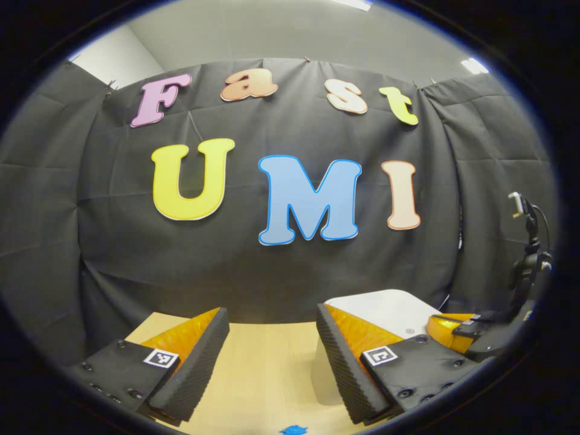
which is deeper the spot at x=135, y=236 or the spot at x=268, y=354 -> the spot at x=135, y=236
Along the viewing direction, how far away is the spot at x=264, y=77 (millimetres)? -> 690 mm
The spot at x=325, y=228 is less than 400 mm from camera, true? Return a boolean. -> false
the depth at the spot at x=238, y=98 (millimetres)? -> 679 mm
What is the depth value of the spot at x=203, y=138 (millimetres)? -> 659 mm
